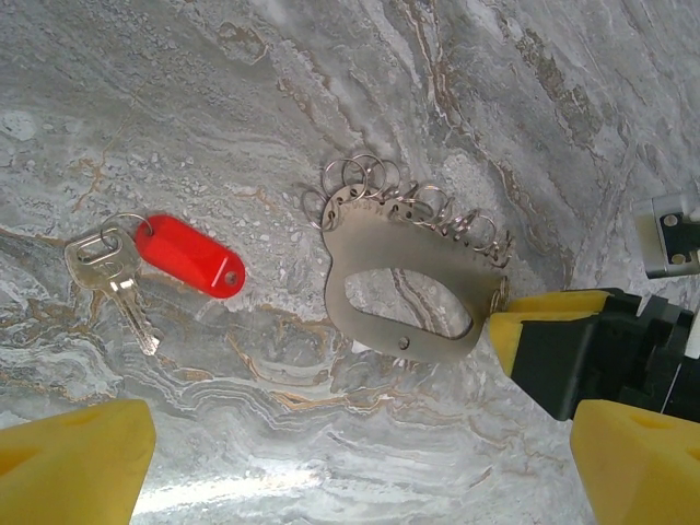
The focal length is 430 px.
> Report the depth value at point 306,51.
Depth: 20.9 cm.
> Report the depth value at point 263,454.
Depth: 20.8 cm.
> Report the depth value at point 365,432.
Depth: 24.2 cm.
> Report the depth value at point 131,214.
Depth: 16.3 cm.
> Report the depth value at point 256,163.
Depth: 19.8 cm.
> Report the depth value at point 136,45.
Depth: 16.8 cm.
